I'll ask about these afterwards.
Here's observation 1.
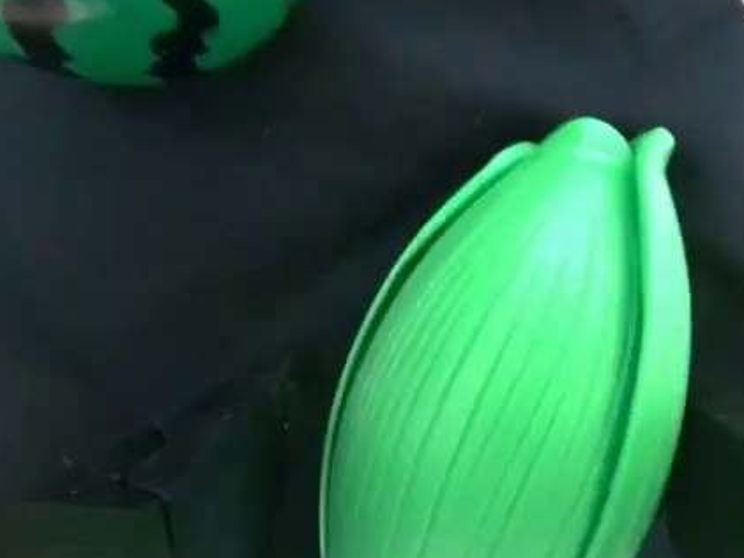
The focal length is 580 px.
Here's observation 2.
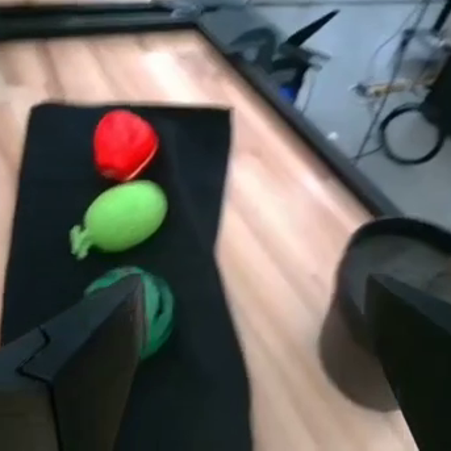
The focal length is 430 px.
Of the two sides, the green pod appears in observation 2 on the left.
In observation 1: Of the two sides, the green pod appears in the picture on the right.
